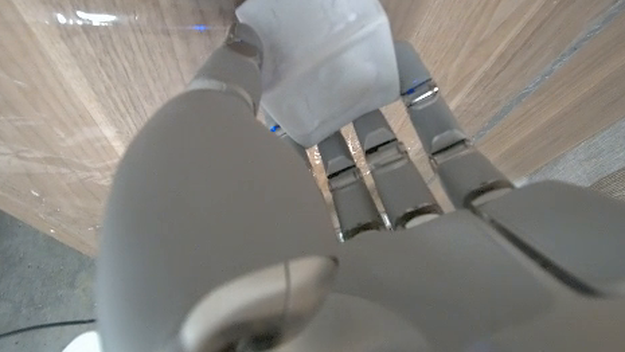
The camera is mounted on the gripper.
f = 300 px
<question>farther from camera: the faint cellophane sheet at pixel (114, 16) than the spot at pixel (2, 286)?</question>
<answer>No.</answer>
<question>What's the distance to the spot at pixel (606, 78) from the camera position?</question>
<answer>13.2 inches.</answer>
<question>Check: the spot at pixel (600, 171) nearer than 8 inches to camera?</question>
<answer>No.</answer>
<question>Nearer to camera: the spot at pixel (42, 101), or the spot at pixel (612, 186)?</question>
<answer>The spot at pixel (42, 101).</answer>
<question>If I drew a straight line from the faint cellophane sheet at pixel (114, 16) to the spot at pixel (612, 186), how long would it be?</question>
<answer>24.7 inches.</answer>
<question>Distance between the spot at pixel (98, 63) and the spot at pixel (606, 78) please</question>
<answer>17.6 inches.</answer>
